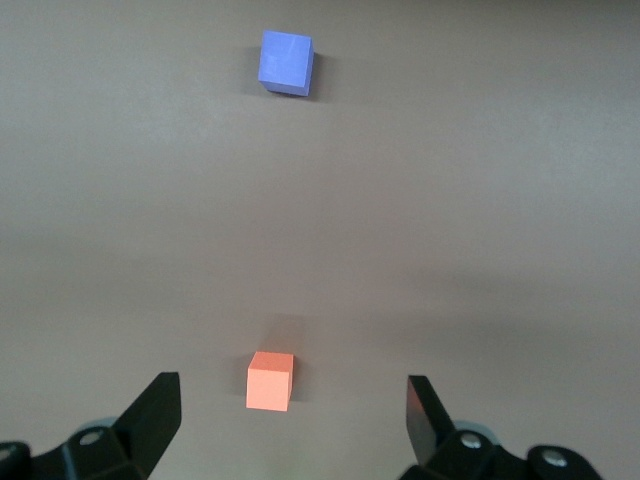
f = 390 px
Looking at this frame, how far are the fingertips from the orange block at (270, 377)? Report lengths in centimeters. 42.0 cm
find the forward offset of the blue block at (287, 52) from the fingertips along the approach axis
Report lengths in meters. 0.346 m
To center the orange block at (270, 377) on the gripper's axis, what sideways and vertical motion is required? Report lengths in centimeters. Left: 6.1 cm, down: 18.0 cm
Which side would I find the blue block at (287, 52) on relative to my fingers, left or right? Left
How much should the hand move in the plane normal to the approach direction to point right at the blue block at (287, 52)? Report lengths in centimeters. Left: 2.9 cm, up: 25.6 cm
